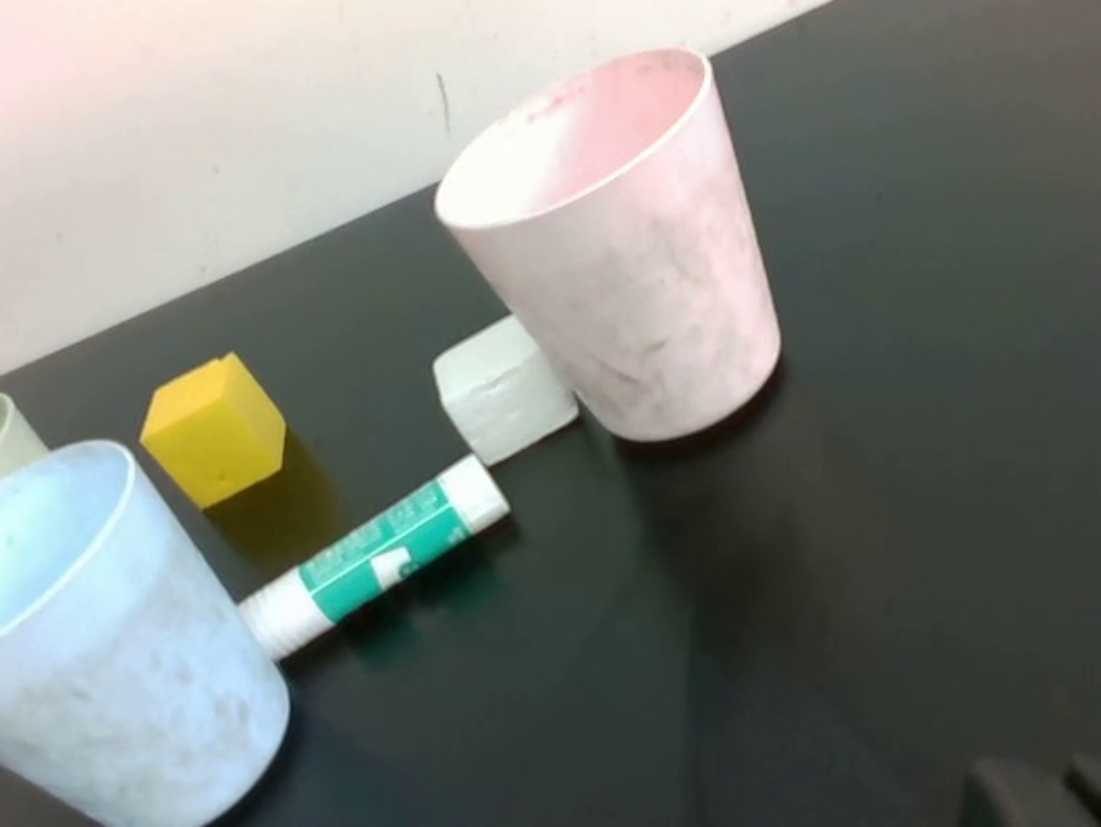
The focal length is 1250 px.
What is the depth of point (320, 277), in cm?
56.1
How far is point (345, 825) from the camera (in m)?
0.288
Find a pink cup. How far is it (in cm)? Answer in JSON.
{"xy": [599, 206], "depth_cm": 27.6}
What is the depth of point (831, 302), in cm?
34.3
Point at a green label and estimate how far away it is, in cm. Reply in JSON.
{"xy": [418, 528], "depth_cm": 33.5}
